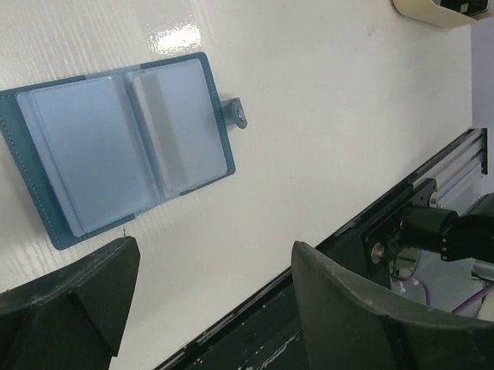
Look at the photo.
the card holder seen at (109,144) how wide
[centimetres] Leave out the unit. 9.9
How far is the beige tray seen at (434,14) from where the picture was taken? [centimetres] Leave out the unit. 40.9
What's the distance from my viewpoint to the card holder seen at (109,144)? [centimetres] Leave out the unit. 22.9
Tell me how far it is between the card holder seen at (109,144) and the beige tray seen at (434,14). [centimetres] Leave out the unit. 43.1
